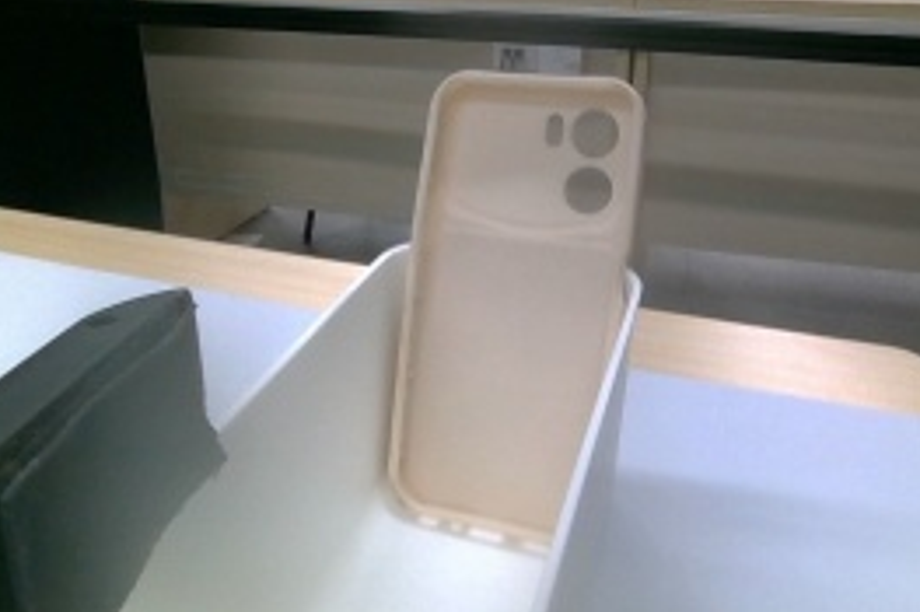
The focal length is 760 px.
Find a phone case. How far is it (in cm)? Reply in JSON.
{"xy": [533, 152], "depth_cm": 28.2}
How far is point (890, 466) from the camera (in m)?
0.33
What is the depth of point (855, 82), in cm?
130.5
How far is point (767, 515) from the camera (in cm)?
29.9
